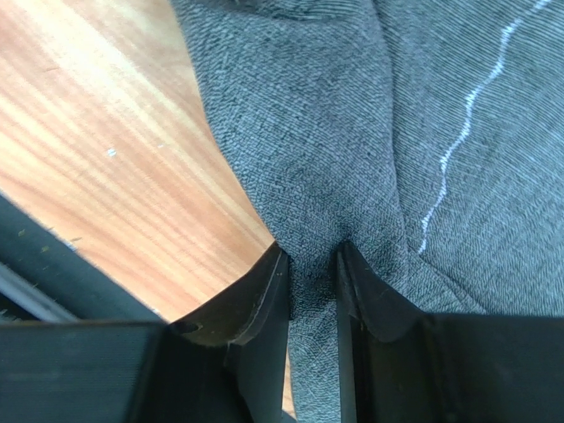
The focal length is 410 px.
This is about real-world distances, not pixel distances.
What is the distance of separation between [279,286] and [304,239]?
0.02 meters

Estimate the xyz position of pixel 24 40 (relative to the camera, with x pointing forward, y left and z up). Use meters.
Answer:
(0.131, 0.080, 0.053)

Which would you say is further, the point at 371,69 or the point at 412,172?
the point at 412,172

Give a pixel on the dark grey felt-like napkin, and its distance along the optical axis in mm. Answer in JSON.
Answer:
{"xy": [500, 100], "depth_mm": 140}

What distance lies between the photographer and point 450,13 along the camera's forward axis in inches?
5.10

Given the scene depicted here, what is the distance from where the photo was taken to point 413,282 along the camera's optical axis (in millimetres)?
159

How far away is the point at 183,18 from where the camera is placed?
0.378 feet

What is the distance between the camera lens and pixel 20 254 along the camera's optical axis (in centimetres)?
17.5

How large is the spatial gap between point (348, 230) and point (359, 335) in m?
0.06

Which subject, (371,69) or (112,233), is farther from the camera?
(112,233)

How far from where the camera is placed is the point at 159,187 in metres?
0.15

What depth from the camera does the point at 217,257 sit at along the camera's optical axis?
6.30 inches

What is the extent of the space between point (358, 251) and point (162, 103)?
0.268ft

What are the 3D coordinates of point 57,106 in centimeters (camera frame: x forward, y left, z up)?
(13.8, 7.4, 3.5)

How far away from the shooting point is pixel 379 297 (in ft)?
0.30

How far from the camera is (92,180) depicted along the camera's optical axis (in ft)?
0.48

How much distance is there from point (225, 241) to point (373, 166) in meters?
0.06
